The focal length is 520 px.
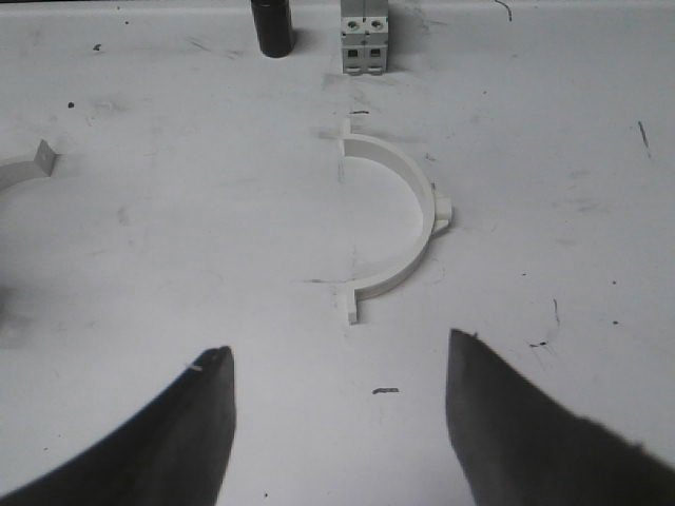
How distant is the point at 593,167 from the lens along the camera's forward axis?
37.6 centimetres

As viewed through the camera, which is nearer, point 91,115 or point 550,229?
point 550,229

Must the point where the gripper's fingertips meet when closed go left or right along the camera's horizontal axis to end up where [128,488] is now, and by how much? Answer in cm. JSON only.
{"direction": "left", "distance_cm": 2.9}

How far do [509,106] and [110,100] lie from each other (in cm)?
31.8

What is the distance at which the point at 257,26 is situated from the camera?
0.417m

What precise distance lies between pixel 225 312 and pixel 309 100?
0.185 meters

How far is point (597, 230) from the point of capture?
35.3 cm

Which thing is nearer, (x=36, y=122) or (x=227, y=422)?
(x=227, y=422)

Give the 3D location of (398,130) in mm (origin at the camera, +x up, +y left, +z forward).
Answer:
(85, -49, 399)

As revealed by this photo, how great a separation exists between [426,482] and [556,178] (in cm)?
22.4

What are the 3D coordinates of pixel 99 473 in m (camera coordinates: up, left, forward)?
(-0.031, 0.031, 0.069)

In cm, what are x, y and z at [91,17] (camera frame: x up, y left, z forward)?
(20.0, 21.8, 47.0)

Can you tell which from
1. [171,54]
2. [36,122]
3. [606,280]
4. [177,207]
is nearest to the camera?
[606,280]

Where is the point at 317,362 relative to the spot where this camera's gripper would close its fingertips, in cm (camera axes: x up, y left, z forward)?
(-4.3, 1.3, 20.4)

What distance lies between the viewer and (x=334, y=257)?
353 millimetres

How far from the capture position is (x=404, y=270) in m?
0.333

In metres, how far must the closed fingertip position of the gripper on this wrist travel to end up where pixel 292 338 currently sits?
0.216

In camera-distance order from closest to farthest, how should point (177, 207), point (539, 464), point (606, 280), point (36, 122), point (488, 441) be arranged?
point (539, 464) → point (488, 441) → point (606, 280) → point (177, 207) → point (36, 122)

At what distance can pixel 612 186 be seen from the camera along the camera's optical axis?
36.8 cm

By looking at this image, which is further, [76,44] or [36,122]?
[76,44]

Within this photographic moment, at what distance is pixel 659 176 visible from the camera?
37.0cm

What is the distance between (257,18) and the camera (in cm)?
40.9

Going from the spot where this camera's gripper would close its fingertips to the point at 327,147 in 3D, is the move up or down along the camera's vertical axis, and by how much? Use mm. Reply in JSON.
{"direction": "up", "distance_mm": 103}

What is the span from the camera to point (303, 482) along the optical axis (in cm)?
28.9

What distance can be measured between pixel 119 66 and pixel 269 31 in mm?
133

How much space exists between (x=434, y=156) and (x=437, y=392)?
172 millimetres
